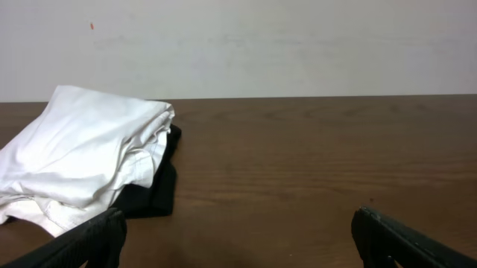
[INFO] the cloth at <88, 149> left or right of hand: Left.
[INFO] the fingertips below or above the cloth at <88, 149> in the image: Below.
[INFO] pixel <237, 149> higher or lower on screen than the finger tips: Higher.
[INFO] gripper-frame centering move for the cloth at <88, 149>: Left: 18.2 cm, down: 7.1 cm.
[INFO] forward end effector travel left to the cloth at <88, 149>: 18.0 cm.
